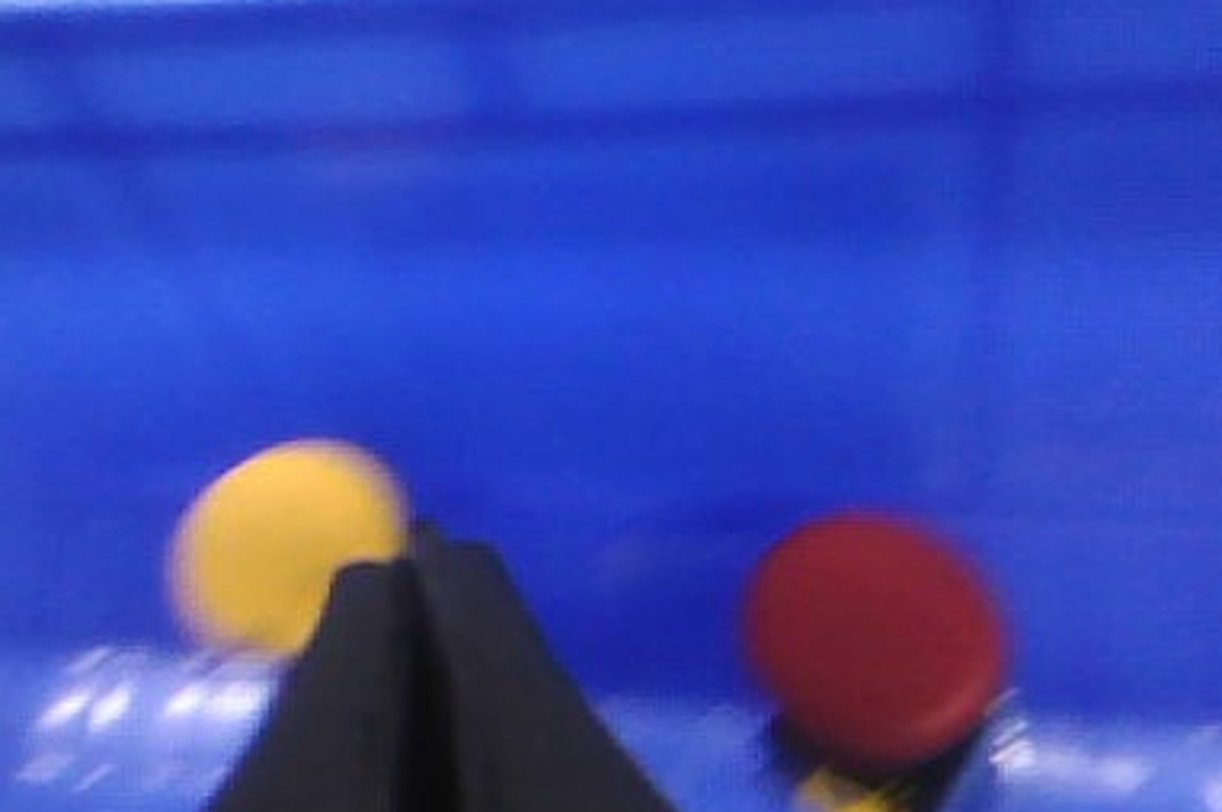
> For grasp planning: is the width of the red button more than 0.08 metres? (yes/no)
no
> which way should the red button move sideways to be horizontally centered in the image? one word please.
left
